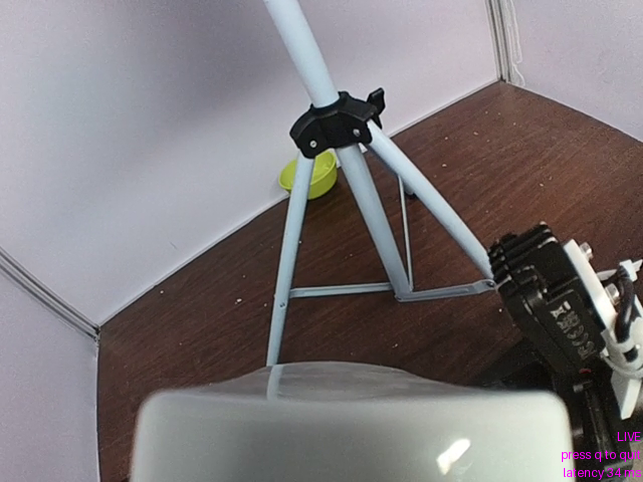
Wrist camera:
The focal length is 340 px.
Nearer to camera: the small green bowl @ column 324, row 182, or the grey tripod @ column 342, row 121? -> the grey tripod
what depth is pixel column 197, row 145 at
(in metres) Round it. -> 0.55m
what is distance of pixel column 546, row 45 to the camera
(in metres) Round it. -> 0.55m
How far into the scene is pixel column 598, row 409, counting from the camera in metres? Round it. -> 0.10m
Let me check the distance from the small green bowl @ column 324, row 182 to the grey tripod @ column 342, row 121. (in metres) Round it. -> 0.37m
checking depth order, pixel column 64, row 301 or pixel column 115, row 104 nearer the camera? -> pixel column 115, row 104
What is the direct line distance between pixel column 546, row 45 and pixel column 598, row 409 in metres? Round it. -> 0.78m
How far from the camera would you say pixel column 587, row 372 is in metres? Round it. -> 0.12m
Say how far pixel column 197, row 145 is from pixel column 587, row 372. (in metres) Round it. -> 0.61m
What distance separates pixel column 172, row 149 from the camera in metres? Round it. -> 0.54m
